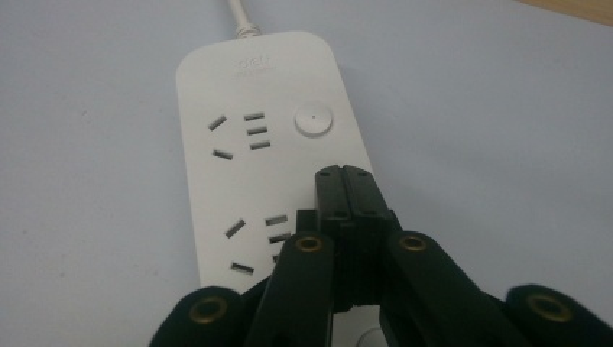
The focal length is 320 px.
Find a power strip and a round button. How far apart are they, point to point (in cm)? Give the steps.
Power strip: pixel (269, 126), depth ≈ 12.1 cm
Round button: pixel (314, 114), depth ≈ 12.2 cm
Offset in the image plane ≈ 1.8 cm
Depth offset = 12.2 - 12.1 = 0.1 cm
Total distance = sqrt(offset in the image plane^2 + depth offset^2) = sqrt(1.8^2 + 0.1^2) = 1.8 cm
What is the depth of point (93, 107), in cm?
15.8
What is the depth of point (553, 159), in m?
0.157
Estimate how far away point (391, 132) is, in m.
0.159
